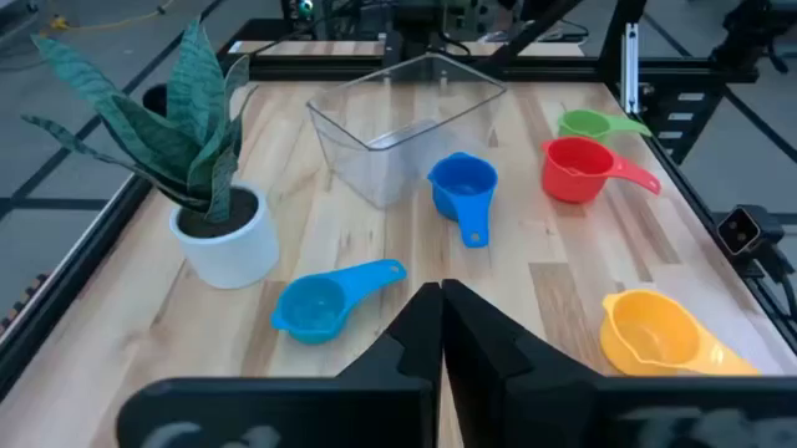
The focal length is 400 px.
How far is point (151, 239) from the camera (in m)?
0.48
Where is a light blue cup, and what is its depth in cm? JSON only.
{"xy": [321, 296], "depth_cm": 40.2}
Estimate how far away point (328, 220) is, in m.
0.51
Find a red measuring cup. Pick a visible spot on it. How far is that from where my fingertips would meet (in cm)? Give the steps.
Where the fingertips would meet: at (439, 298), depth ~ 11.0 cm
Red measuring cup: at (582, 163), depth ~ 53.7 cm
Forward = object depth - fingertip depth = 53.7 - 11.0 = 42.7 cm
Right of the fingertips ~ 23.1 cm
Down from the fingertips ~ -10.6 cm
Straight-line distance = sqrt(forward**2 + right**2 + down**2) = sqrt(42.7**2 + 23.1**2 + (-10.6)**2) = 49.7 cm
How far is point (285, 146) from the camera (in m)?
0.61
